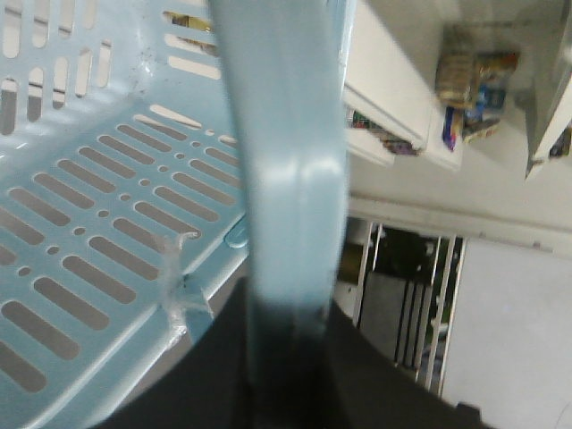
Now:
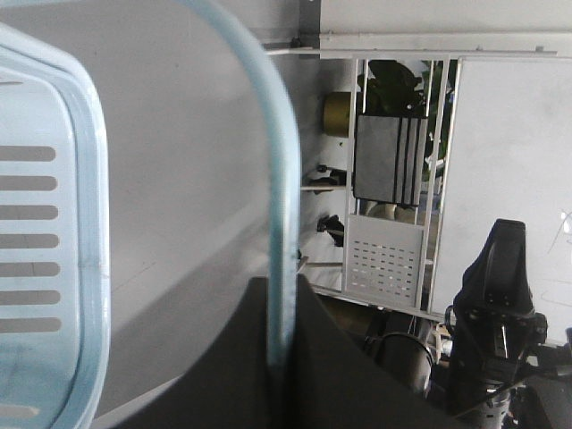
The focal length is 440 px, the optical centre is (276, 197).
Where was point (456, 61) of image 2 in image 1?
[461, 239]
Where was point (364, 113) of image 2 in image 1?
[374, 270]
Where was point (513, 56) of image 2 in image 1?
[514, 244]
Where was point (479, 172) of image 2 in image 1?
[480, 349]
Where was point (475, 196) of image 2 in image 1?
[475, 373]
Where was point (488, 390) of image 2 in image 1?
out of view
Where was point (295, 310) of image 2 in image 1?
on the gripper
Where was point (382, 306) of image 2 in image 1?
out of view
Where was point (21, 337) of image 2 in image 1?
out of view
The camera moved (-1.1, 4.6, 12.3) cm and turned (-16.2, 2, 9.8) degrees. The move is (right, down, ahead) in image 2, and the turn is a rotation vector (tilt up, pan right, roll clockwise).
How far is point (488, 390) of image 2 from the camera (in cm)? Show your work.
Match in image 1: out of view, so can't triangulate
Depth by eye ≈ 38.1 cm
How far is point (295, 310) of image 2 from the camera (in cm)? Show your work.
Match in image 1: it moves with the camera, so can't triangulate
Depth by eye ≈ 9.5 cm
